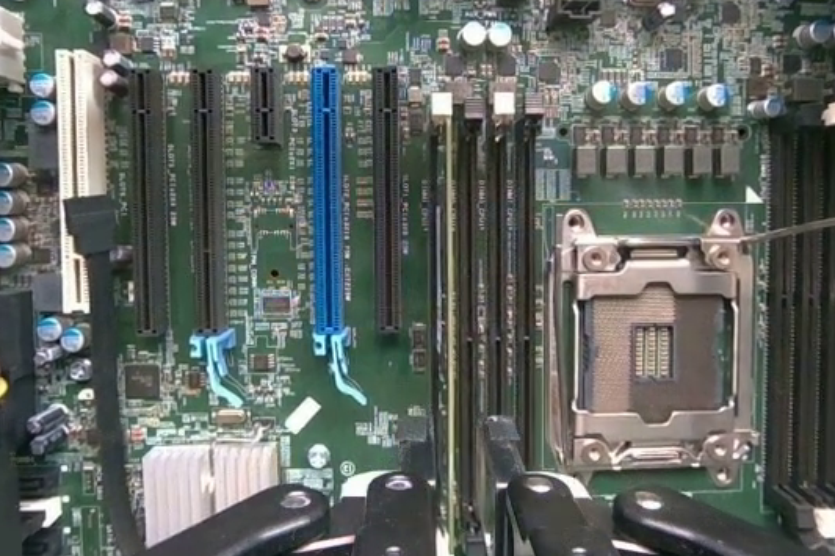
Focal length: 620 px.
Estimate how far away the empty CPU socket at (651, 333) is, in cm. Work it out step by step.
True size ≈ 8.4 cm
Endpoints: (650, 236), (653, 468)
Apparent size = sqrt((653 - 650)^2 + (468 - 236)^2) = 232 px
Distance from the camera = focal length * true size / apparent size = 620 * 8.4 / 232 = 22.4 cm
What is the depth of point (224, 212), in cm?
21.3
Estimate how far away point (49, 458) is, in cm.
21.6
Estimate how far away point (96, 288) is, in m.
0.20
